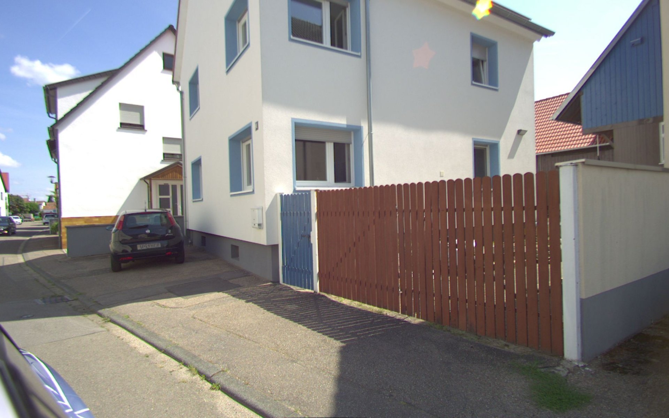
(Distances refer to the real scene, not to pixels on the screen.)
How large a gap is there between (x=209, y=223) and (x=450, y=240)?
26.5 feet

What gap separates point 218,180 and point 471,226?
7.18 metres

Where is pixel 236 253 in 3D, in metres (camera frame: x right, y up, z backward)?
(-2.40, -1.15, -8.97)

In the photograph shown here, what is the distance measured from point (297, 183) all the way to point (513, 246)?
427 cm

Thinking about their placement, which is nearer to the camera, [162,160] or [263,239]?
[263,239]

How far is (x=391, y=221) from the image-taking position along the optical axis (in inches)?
172

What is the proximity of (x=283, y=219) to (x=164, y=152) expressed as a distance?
44.0ft

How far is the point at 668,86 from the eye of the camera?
179 inches

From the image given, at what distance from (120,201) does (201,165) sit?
6102 millimetres

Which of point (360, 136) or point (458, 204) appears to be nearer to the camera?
point (458, 204)

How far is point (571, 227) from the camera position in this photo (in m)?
3.06

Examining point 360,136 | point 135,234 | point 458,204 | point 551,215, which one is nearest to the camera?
point 551,215

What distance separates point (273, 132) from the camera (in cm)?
651

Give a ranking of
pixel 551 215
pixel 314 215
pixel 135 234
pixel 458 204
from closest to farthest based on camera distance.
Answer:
pixel 551 215 < pixel 458 204 < pixel 314 215 < pixel 135 234

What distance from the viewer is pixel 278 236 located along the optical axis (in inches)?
257

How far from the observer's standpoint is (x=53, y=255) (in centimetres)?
1231

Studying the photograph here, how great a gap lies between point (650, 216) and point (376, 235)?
115 inches

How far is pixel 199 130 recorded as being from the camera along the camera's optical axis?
35.8 ft

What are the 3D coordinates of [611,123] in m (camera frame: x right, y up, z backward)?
(10.80, 3.14, -13.29)

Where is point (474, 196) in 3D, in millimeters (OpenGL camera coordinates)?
(1517, 111, -3642)

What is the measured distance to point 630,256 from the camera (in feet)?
11.0

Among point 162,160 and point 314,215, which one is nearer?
point 314,215

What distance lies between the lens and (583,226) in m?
2.95
